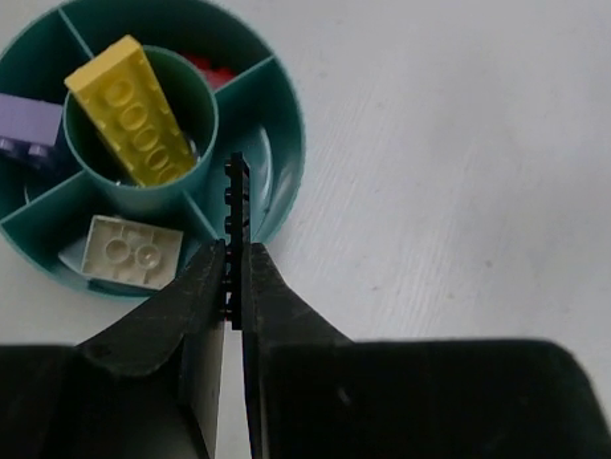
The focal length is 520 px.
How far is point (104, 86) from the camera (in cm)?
20.3
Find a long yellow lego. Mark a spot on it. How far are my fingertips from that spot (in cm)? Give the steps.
Where the fingertips would meet: at (232, 252), depth ≈ 14.9 cm
Long yellow lego: at (114, 88), depth ≈ 21.0 cm
Ahead = object depth - fingertip depth = 21.0 - 14.9 = 6.1 cm
Right of the fingertips ≈ -5.0 cm
Down from the fingertips ≈ -6.0 cm
Straight-line distance = sqrt(ahead^2 + right^2 + down^2) = sqrt(6.1^2 + (-5.0)^2 + (-6.0)^2) = 9.9 cm
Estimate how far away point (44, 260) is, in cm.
23.7
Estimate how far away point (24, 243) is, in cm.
22.9
